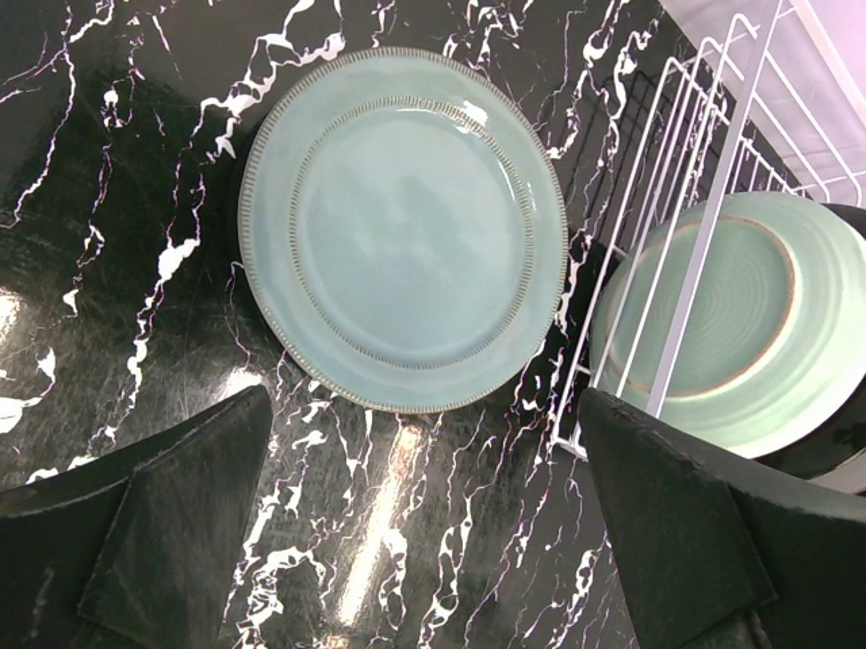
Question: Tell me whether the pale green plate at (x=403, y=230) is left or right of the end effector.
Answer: Left.

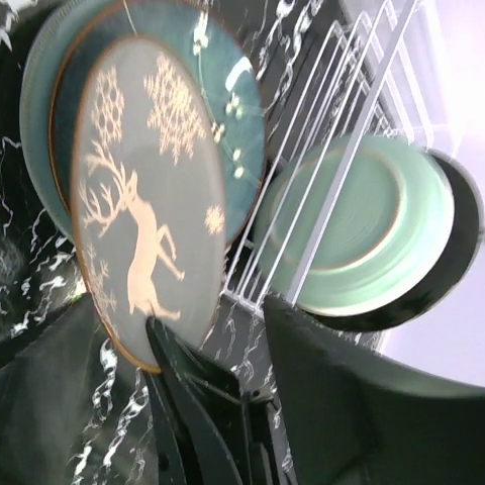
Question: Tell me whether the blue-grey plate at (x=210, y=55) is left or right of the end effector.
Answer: Right.

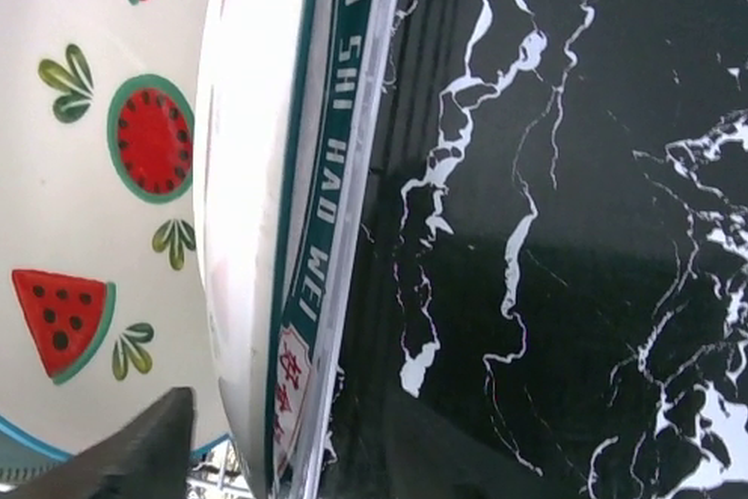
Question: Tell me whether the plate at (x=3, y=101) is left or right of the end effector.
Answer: Left.

